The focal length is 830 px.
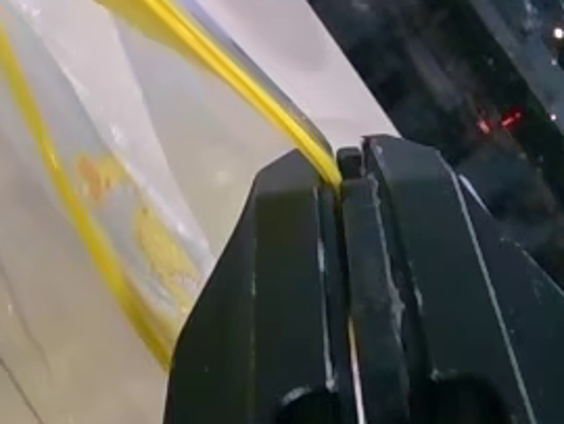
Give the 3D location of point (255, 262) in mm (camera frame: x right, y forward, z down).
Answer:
(-2, 74, 4)

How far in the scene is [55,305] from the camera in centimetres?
21.5

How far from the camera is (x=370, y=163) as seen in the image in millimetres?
86

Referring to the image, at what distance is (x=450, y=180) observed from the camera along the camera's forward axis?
8.0cm

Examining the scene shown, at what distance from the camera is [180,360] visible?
0.226 feet

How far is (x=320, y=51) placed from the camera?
0.542 meters

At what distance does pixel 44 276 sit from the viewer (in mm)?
217

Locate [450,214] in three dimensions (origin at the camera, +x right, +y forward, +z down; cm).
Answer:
(1.5, 7.6, 0.0)

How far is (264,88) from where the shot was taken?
0.086 metres

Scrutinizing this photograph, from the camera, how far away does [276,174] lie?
0.282 feet

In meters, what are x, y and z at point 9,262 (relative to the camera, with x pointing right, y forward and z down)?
(-0.068, 0.208, 0.012)

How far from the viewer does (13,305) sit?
20.3 cm
